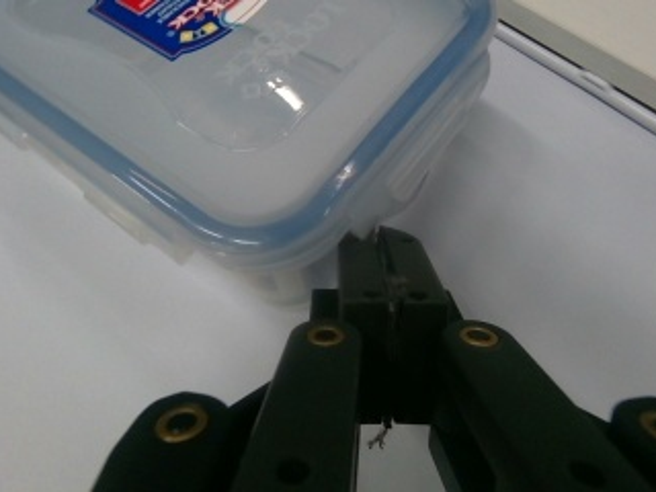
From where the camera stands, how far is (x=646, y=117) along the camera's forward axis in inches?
5.53

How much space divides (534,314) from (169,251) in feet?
0.339

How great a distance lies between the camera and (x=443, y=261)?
0.126 meters

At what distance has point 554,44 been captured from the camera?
149mm

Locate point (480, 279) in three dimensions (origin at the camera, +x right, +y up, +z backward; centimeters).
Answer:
(4.2, -0.9, -12.3)

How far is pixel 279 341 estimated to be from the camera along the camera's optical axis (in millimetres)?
119

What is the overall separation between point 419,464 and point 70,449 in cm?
8.5

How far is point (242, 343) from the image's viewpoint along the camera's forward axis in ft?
0.391

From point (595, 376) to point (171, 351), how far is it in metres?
0.109

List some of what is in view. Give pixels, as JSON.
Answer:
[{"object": "box", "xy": [206, 113]}]

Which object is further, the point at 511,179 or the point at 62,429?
the point at 511,179

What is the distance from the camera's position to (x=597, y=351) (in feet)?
0.369

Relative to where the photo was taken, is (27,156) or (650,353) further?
(27,156)

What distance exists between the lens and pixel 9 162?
15.2 cm

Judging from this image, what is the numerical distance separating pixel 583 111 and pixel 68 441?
0.592ft

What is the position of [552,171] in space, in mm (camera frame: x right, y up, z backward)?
(70, 23, -137)

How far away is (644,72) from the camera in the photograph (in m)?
0.135

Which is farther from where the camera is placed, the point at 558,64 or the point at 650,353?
the point at 558,64
